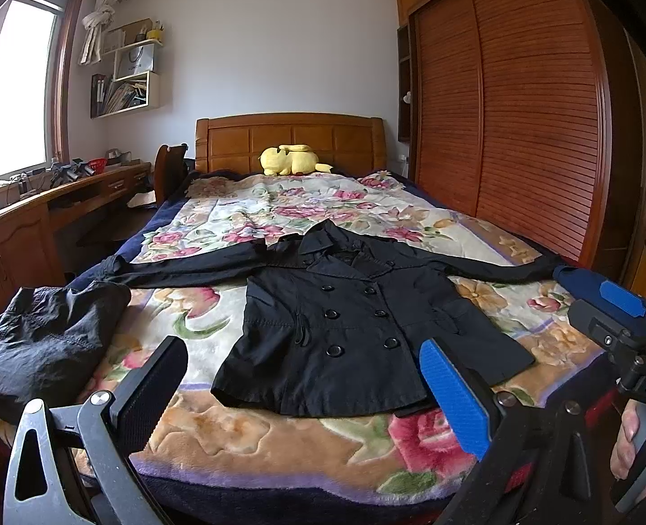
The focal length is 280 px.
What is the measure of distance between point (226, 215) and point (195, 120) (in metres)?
1.194

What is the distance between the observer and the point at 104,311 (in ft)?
1.235

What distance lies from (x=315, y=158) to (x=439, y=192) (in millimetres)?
822

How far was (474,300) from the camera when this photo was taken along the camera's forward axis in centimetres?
55.8

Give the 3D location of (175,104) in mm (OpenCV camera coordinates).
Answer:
(-1085, -1202, 1648)

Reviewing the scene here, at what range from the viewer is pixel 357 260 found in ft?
2.346

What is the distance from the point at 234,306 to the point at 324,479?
37.4 centimetres

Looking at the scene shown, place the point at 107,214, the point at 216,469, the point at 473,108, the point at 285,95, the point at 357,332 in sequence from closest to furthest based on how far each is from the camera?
the point at 216,469, the point at 357,332, the point at 473,108, the point at 107,214, the point at 285,95

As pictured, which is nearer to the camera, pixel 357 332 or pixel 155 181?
pixel 357 332

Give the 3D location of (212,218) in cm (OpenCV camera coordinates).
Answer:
(-45.6, -18.4, 108.7)

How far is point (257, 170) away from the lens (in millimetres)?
1881

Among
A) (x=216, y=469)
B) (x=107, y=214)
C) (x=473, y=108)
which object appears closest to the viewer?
(x=216, y=469)

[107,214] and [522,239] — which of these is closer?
[522,239]

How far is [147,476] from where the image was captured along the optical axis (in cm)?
17.7

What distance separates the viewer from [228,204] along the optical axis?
1.302 m

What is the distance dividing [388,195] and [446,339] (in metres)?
1.184

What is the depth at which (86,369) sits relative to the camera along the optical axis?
0.281 meters

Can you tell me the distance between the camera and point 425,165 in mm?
1658

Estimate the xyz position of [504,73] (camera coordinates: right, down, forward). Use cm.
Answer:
(83.3, -83.3, 82.8)

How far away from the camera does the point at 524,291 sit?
22.80 inches

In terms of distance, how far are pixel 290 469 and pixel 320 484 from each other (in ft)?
0.113

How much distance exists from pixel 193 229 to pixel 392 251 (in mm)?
710
